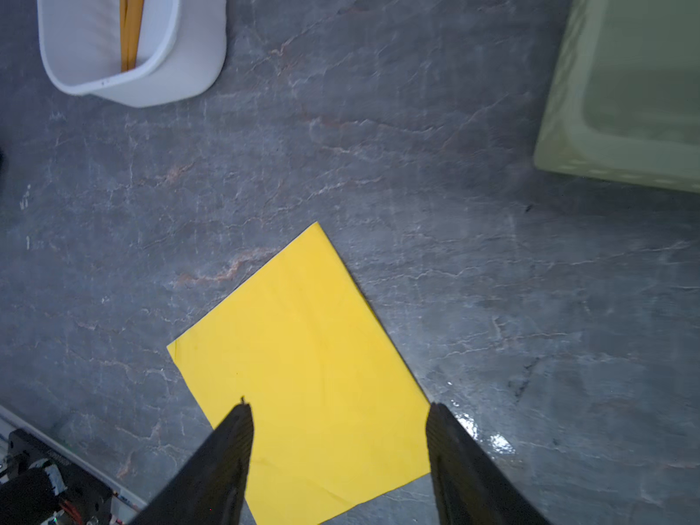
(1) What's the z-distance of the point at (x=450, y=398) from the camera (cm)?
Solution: Maybe 22.2 cm.
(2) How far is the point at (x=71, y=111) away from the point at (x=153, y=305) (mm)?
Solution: Best guess: 244 mm.
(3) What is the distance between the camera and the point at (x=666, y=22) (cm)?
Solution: 16.5 cm.
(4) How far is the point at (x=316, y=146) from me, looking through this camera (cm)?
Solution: Roughly 23.9 cm from the viewpoint.
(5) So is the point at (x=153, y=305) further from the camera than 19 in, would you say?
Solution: no
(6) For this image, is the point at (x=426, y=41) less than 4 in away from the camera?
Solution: no
